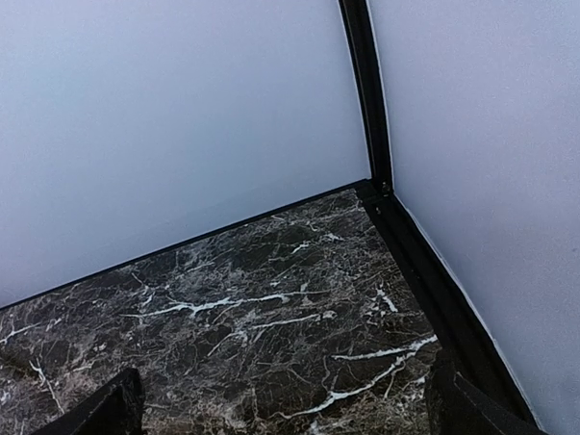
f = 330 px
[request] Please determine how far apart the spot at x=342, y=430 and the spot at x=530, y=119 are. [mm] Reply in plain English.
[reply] ~316 millimetres
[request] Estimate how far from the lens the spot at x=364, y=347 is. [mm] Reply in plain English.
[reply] Approximately 338 millimetres.
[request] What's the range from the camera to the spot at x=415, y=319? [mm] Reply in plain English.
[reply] About 346 millimetres.
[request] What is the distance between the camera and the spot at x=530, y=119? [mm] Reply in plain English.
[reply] The depth is 186 millimetres.
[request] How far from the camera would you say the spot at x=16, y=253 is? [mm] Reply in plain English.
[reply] About 522 millimetres.
